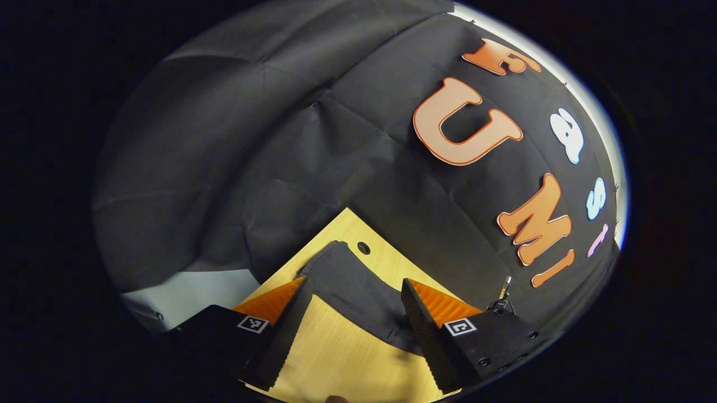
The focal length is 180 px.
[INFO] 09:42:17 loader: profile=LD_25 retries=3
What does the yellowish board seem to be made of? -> It seems to be made of wood.
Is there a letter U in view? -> Yes, there is a large letter U on the dark surface.
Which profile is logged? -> LD_25
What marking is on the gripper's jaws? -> Black-and-white square tags
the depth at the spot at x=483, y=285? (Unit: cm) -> 61.8 cm
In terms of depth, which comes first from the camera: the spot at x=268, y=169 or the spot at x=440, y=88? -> The spot at x=440, y=88
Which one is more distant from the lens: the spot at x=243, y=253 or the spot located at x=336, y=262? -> The spot at x=243, y=253
